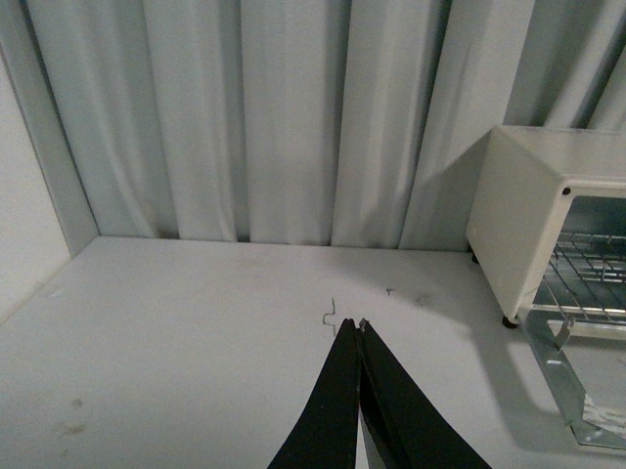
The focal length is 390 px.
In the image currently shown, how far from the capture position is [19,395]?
38.6 centimetres

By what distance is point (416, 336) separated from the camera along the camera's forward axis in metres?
0.468

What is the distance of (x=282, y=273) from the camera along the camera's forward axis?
0.570 metres

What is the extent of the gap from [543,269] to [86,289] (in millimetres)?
568

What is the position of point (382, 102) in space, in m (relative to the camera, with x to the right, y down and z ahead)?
(0.091, -0.179, 0.505)

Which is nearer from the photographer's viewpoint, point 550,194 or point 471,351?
point 550,194

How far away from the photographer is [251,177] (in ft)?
1.879

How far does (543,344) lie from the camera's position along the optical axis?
1.319 ft

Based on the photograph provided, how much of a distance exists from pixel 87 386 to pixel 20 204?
0.257 meters

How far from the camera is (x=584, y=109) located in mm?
522

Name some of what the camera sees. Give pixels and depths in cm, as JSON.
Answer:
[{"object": "oven", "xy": [532, 210], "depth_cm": 41.5}, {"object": "white side wall", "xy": [23, 235], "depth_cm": 49.9}]

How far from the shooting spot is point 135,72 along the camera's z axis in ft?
1.677

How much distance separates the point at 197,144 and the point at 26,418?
36.9 cm

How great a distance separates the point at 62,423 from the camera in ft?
1.184

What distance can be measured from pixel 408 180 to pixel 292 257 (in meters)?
0.208

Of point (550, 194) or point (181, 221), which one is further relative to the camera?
point (181, 221)

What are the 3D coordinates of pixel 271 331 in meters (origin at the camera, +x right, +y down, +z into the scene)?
(-0.050, 0.110, 0.470)

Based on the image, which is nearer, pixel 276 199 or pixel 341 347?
pixel 341 347
